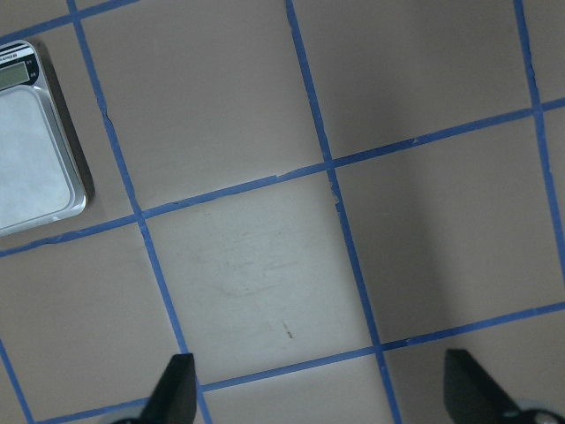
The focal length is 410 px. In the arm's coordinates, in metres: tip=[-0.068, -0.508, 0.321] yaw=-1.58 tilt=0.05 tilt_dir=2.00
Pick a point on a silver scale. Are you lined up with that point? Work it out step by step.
Silver scale: at (31, 149)
Spot straight below the gripper: (309, 223)
Error right in the image ≈ -0.310 m
Error up in the image ≈ 0.096 m
Image right, in the arm's axes = (cos(yaw), sin(yaw)) = (cos(-1.58), sin(-1.58)) = (-0.009, -1.000)
Image up, in the arm's axes = (-sin(yaw), cos(yaw)) = (1.000, -0.009)
Move = error right · image right + error up · image up = -0.310 · (-0.009, -1.000) + 0.096 · (1.000, -0.009) = (0.099, 0.309) m
New position = tip + move = (-0.068, -0.508) + (0.099, 0.309) = (0.031, -0.199) m
Distance to move = √(0.099² + 0.309²) = 0.324 m
Lined up (within 0.02 m)? 0.324 ≥ 0.02, so no
